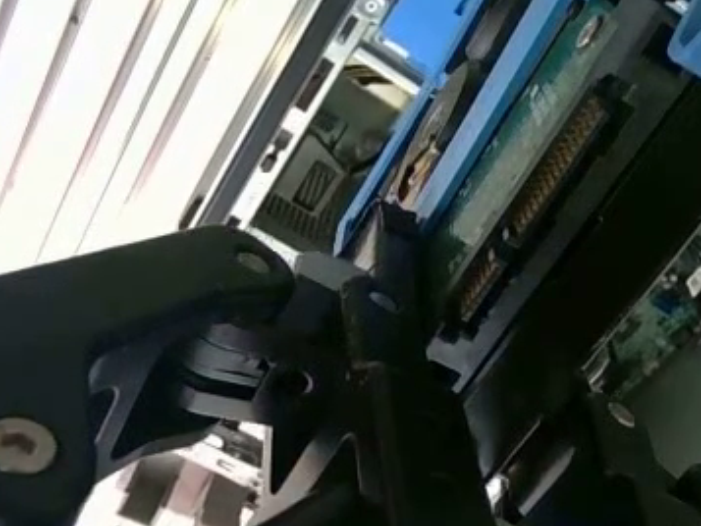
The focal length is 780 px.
Which lies at the greater depth: the spot at (444, 350) or the spot at (213, 126)?
Answer: spot at (213, 126)
Please compare the spot at (87, 311) and the spot at (73, 226) and say which is nearer to the camera.
Answer: spot at (87, 311)
depth from camera for the spot at (179, 110)
Use cm.
Answer: 55.3
please estimate depth for the spot at (429, 489)
Use cm.
Answer: 7.9
Kindly provide the distance between the spot at (73, 226) and the spot at (444, 350). Use cm.
Answer: 52.2
what is distance between the spot at (179, 110) and the spot at (213, 126)
Use cm.
Answer: 2.4
The spot at (130, 393) — depth? Use cm.
Answer: 9.6
How far are the spot at (130, 393) and the spot at (87, 311) from each other? Use cm.
Answer: 1.3
